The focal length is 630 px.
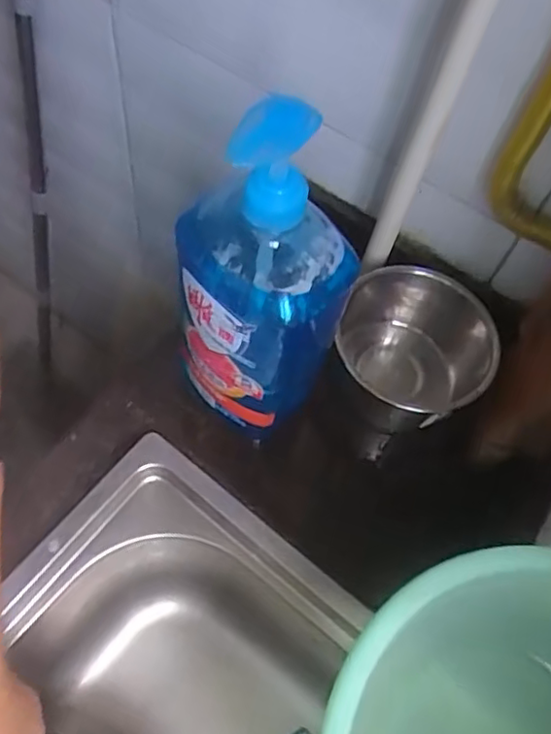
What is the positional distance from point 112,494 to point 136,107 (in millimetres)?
435

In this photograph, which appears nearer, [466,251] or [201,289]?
[201,289]

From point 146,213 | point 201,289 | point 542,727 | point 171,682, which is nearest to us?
point 201,289

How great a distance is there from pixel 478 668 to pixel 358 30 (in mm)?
497

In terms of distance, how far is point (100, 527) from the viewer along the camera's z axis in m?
0.48

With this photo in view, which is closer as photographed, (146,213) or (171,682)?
(171,682)

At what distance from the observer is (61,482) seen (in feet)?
1.63

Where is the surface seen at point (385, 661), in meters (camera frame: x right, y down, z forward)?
(0.077, 0.208, 0.462)

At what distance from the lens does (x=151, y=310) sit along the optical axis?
1.05 metres

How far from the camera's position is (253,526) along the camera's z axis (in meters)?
0.49

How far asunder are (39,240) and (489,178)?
66.7 centimetres

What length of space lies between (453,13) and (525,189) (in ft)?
0.46

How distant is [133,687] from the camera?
593 mm

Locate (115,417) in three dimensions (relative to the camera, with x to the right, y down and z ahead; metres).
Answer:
(-0.132, 0.042, 0.514)

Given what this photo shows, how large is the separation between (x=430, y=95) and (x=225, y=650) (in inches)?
21.91

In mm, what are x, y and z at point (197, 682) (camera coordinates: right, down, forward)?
(-73, 292, 598)

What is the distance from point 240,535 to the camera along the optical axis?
491mm

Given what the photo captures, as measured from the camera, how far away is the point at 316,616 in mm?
471

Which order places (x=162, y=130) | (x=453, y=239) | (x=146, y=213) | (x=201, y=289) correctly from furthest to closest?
(x=146, y=213) > (x=162, y=130) > (x=453, y=239) > (x=201, y=289)

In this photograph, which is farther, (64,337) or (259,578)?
(64,337)

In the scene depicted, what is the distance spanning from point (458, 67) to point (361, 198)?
5.29 inches

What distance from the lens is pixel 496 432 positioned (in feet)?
1.62

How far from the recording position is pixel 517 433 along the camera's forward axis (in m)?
0.48
